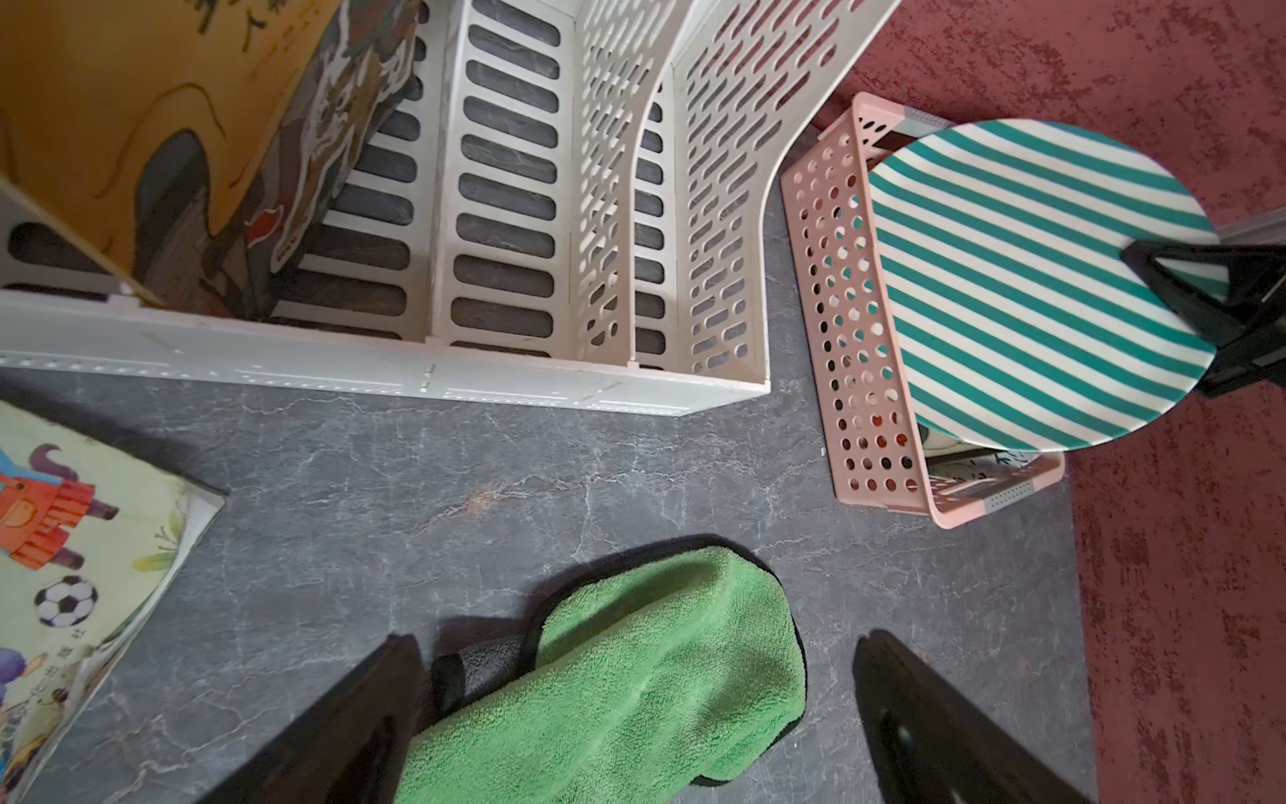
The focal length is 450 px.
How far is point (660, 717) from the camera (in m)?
0.26
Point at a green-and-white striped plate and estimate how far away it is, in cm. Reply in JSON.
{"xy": [1047, 356], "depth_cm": 33.3}
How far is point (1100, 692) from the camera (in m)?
0.56
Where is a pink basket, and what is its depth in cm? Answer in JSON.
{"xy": [864, 394], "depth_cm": 34.4}
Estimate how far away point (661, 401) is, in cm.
25.9
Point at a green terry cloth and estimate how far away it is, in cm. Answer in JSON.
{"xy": [658, 691], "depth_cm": 26.1}
